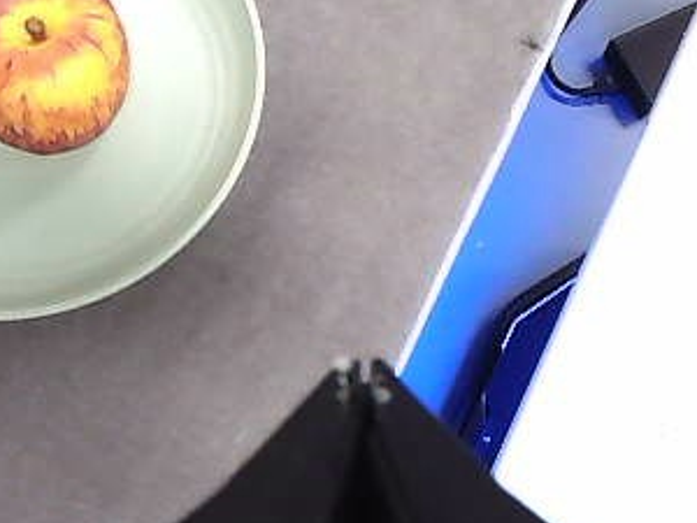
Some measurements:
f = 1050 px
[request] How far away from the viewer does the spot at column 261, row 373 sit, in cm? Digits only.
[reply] 42.8
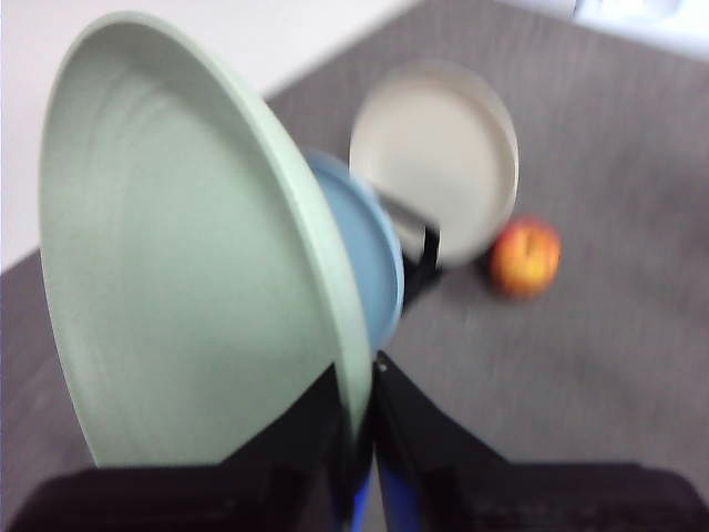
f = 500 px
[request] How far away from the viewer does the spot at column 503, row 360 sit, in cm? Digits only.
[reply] 48.9
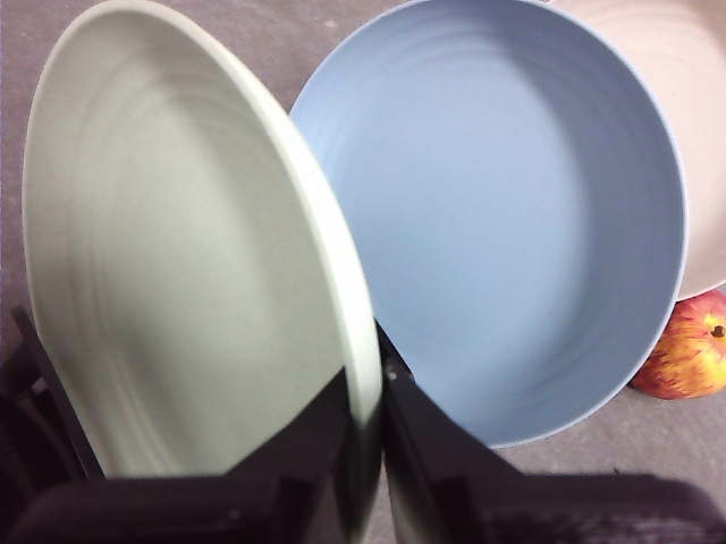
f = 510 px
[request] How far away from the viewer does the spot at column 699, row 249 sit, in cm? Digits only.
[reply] 30.3
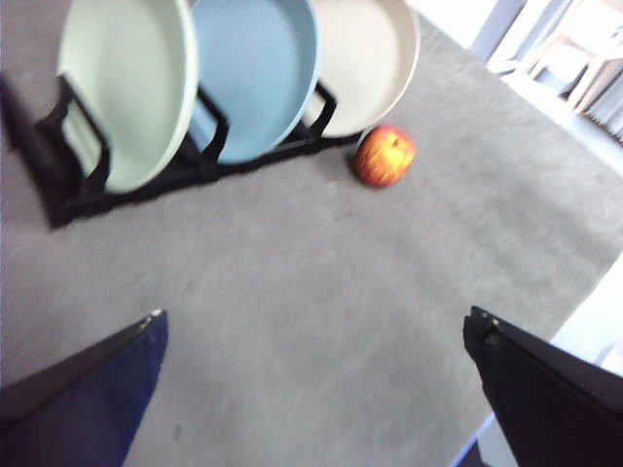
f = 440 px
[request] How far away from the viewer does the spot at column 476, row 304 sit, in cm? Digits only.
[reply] 50.3
